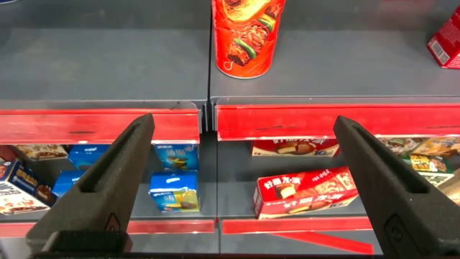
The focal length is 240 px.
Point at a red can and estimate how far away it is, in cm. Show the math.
Position in the image: (244, 36)
Opposite edges: (214, 39), (276, 39)
Span in the image = 276 - 214 = 62 px
True span: about 6.3 cm
Distance from the camera = focal length * true span / span in the image = 240 * 6.3 / 62 = 24.4 cm
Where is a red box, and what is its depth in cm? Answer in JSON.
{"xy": [309, 194], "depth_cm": 49.6}
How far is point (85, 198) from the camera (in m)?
0.073
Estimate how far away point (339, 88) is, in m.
0.257
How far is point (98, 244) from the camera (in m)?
0.061
